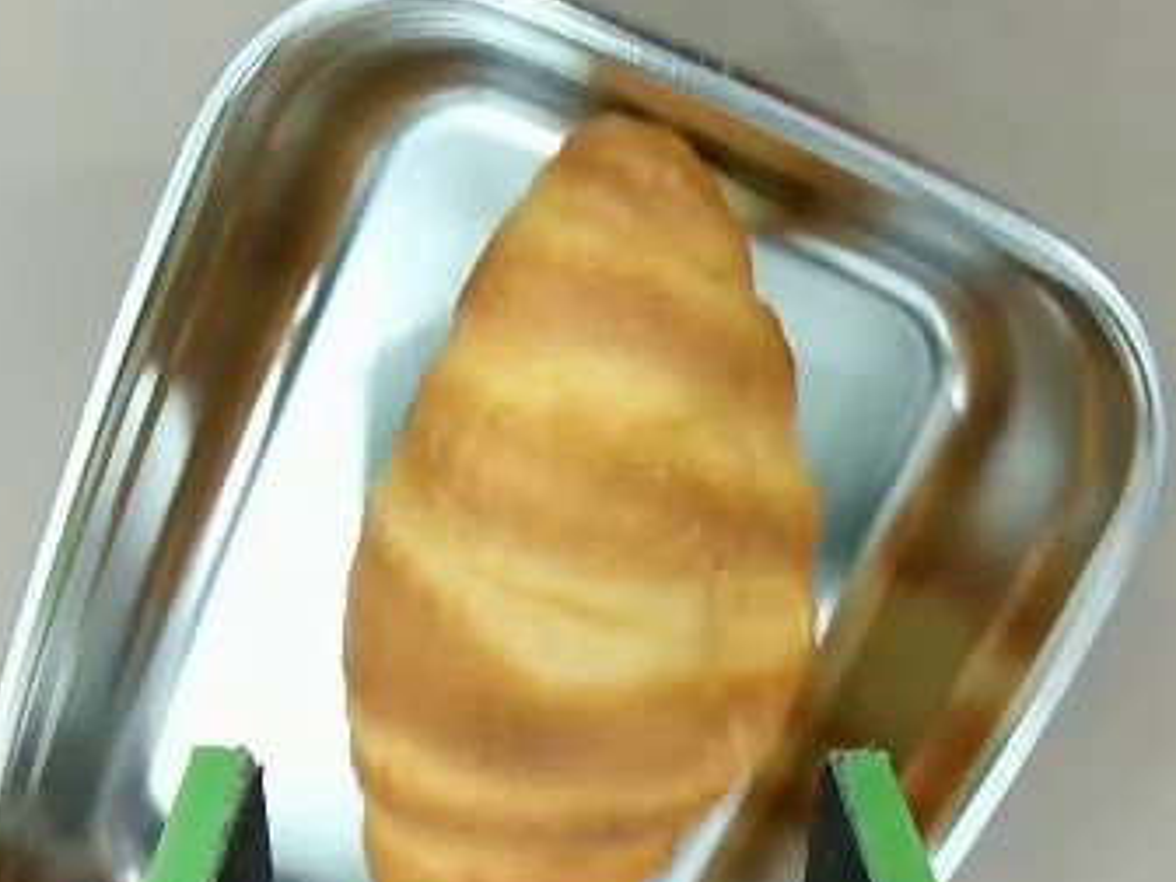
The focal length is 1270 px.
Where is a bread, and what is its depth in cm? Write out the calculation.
Position in the image: (579, 635)
Opposite edges: (355, 561), (810, 561)
Size in pixels = 810 - 355 = 455 px
Physical size ~ 6.4 cm
Distance = focal length * physical size / size in pixels = 1270 * 6.4 / 455 = 17.9 cm
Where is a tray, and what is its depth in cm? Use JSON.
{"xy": [974, 372], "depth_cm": 19.3}
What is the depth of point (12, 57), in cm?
19.3
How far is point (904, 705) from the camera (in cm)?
18.6
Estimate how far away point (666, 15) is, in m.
0.190
